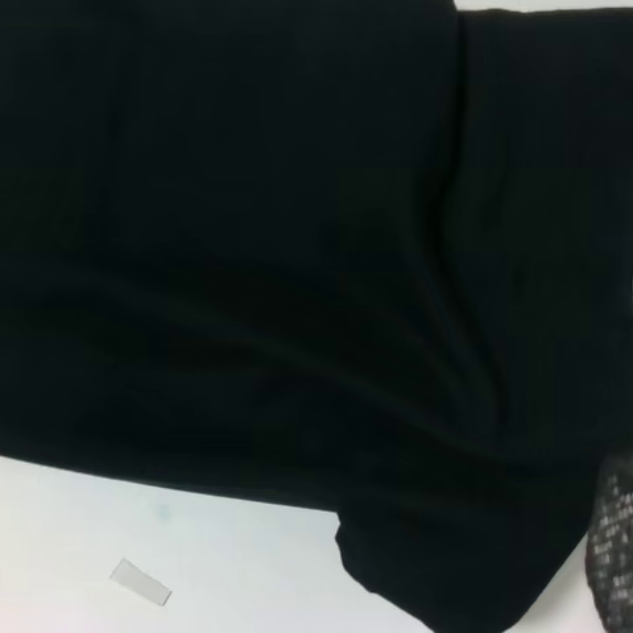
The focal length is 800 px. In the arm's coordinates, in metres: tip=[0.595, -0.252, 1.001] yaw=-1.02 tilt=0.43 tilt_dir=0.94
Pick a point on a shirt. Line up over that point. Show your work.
Shirt: at (227, 238)
Where the gripper would land: (336, 383)
Error right in the picture ~ -0.049 m
Error up in the picture ~ 0.065 m
Picture right, in the arm's axes = (cos(yaw), sin(yaw)) = (cos(-1.02), sin(-1.02)) = (0.523, -0.852)
Picture up, in the arm's axes = (-sin(yaw), cos(yaw)) = (0.852, 0.523)
Move = error right * picture right + error up * picture up = -0.049 * (0.523, -0.852) + 0.065 * (0.852, 0.523) = (0.030, 0.076) m
Target = tip + move = (0.595, -0.252) + (0.030, 0.076) = (0.625, -0.176) m
Length of the move = sqrt(0.030**2 + 0.076**2) = 0.082 m
Lined up already (within 0.02 m)? 0.082 >= 0.02, so no
